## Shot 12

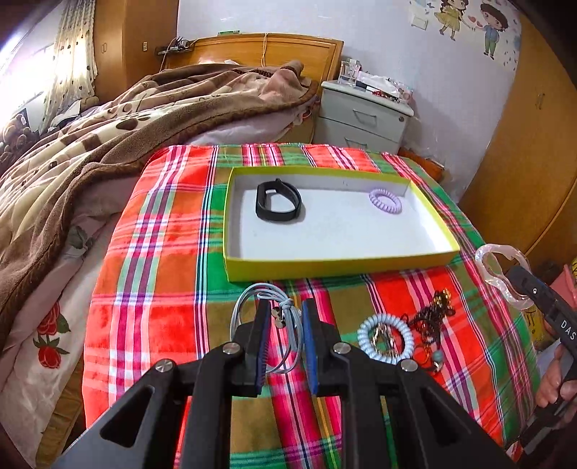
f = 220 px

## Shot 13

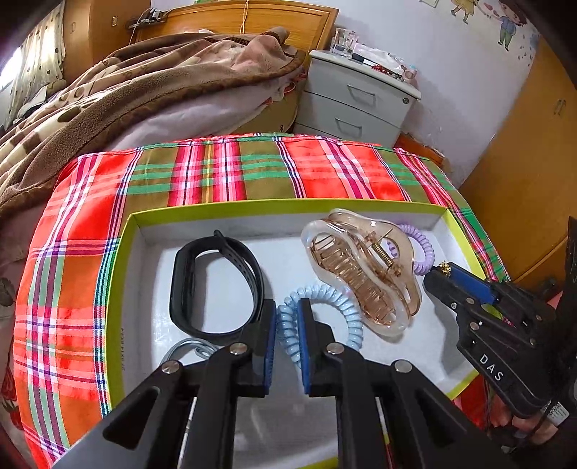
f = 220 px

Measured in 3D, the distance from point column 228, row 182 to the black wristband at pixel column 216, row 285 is 9.4 centimetres.
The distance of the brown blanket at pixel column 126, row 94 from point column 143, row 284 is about 38.6 centimetres.
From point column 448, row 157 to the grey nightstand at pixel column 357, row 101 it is 77.1 centimetres.
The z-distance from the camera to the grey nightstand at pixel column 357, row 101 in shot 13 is 61.7 centimetres.
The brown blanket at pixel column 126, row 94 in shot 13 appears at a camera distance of 25.1 centimetres.
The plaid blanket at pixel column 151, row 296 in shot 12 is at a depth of 17.3 centimetres.
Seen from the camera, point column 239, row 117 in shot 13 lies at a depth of 45.6 centimetres.
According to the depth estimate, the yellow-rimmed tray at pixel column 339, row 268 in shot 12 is 19.9 centimetres from the camera.
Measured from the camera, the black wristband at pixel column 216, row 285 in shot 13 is 13.2 centimetres away.
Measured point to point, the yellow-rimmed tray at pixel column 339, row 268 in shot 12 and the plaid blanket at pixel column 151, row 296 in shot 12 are 17.5 centimetres apart.
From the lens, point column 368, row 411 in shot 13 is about 4.5 centimetres away.
